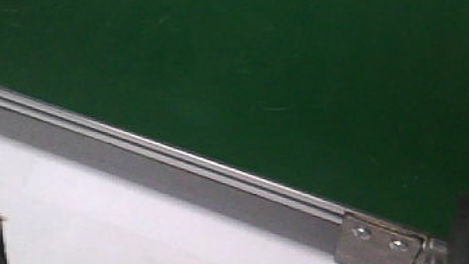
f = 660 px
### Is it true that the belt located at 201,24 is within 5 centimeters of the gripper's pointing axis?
Yes

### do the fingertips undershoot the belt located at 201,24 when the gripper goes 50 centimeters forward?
No

